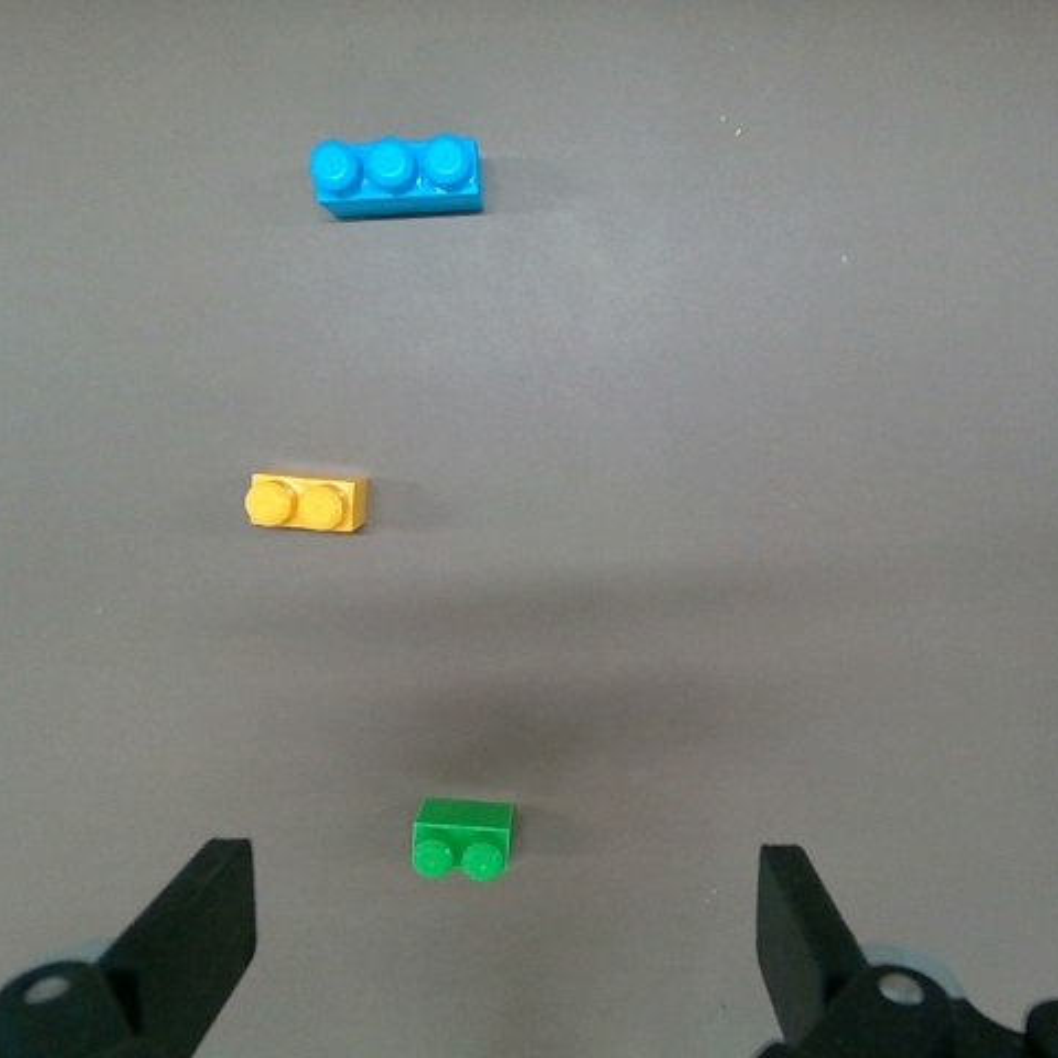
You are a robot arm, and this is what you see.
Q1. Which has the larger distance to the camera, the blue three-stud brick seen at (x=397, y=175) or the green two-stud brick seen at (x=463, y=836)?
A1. The green two-stud brick, by depth.

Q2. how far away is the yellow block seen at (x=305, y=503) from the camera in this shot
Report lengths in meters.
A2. The depth is 0.512 meters.

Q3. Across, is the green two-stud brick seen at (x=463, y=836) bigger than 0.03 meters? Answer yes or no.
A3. yes

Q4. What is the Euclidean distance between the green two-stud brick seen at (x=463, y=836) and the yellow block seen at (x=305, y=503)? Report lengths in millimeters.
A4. I'd say 239 millimeters.

